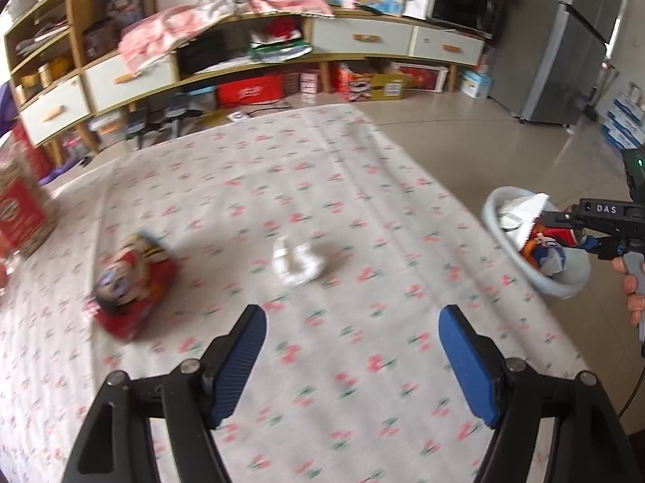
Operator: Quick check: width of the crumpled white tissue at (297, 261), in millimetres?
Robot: Approximately 44 mm
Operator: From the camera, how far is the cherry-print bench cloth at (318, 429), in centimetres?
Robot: Approximately 15.3 cm
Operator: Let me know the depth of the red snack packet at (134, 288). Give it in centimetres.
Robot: Approximately 15.6 cm
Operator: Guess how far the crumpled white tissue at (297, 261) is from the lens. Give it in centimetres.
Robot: Approximately 21.6 cm
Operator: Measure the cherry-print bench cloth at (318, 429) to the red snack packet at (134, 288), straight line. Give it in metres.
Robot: Approximately 0.164 m
